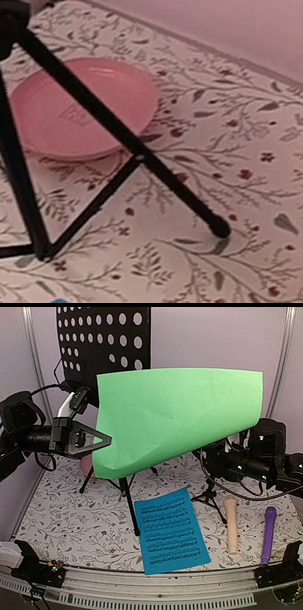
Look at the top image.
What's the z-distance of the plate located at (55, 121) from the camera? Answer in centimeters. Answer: around 62.7 centimeters
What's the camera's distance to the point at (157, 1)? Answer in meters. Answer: around 0.785 meters
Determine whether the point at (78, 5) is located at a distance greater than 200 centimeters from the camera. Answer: no
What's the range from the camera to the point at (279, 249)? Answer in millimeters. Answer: around 485 millimeters
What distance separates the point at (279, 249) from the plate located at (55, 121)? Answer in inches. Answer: around 12.8 inches
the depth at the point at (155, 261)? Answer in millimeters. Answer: around 480 millimeters
